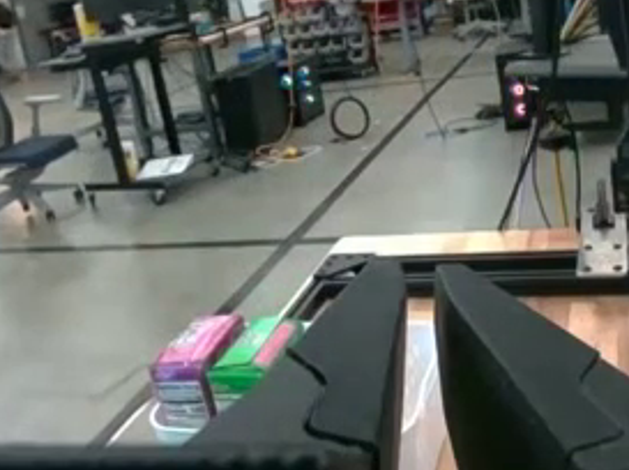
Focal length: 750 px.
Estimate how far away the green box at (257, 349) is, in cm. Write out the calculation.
True size ≈ 7.2 cm
Edge pixels: (214, 396), (287, 318)
Apparent size = √((287 − 214)² + (396 − 318)²) = 107 px
Distance = focal length × true size ÷ apparent size = 750 × 7.2 ÷ 107 = 50.5 cm
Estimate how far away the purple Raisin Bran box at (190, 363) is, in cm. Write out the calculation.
True size ≈ 7.3 cm
Edge pixels: (171, 423), (206, 318)
Apparent size = √((206 − 171)² + (423 − 318)²) = 111 px
Distance = focal length × true size ÷ apparent size = 750 × 7.3 ÷ 111 = 49.3 cm
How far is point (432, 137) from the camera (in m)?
3.530
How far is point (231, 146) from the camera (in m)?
3.710
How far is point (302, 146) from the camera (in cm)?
382.9
